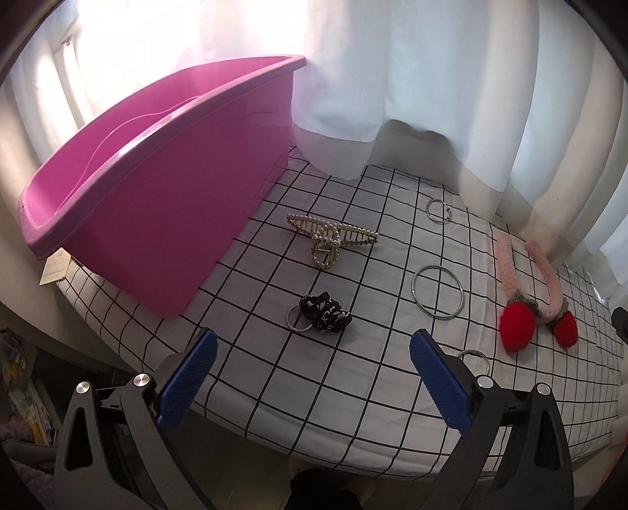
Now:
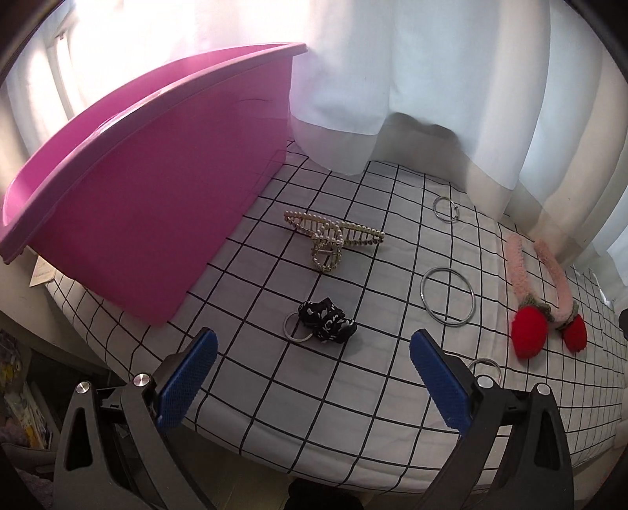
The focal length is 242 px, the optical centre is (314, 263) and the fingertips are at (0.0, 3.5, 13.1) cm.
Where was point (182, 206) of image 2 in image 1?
[196, 211]
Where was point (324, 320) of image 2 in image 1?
[322, 311]
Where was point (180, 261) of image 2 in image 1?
[193, 259]
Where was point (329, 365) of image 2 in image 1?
[327, 353]
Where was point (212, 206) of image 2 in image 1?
[221, 210]
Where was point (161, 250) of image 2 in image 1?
[177, 249]
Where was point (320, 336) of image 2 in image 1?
[319, 325]
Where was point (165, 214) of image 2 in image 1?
[181, 218]
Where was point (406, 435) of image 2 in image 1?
[398, 418]
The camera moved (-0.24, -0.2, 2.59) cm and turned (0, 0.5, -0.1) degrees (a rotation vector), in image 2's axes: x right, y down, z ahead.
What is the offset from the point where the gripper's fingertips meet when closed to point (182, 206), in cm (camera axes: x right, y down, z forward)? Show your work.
Same point in image 1: (196, 211)
Lens distortion: too large to triangulate
Estimated depth: about 16.9 cm
Right of the camera: about -10.6 cm
Down from the camera: about -4.5 cm
From the fingertips = (right, down, depth) - fingertips = (-10.6, -4.5, 16.9) - (0.0, 3.5, 13.1) = (-10.6, -8.0, 3.8) cm
Between the fingers? no
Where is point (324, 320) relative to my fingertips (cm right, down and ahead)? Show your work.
Same point in image 1: (322, 311)
Lens distortion: small
With the camera's turn undone = (322, 311) rotated by (0, -0.5, 0.1) degrees = (320, 311)
Parallax in y = 311 - 320 = -9 px, too small to triangulate
Estimated depth: about 18.7 cm
Right of the camera = (x - centre x) * depth / focal length = (324 - 314) * 18.7 / 242 = 0.8 cm
Down from the camera = (y - centre y) * depth / focal length = (320 - 263) * 18.7 / 242 = 4.4 cm
From the fingertips = (right, down, depth) - fingertips = (0.8, 4.4, 18.7) - (0.0, 3.5, 13.1) = (0.8, 0.9, 5.6) cm
Between the fingers? no
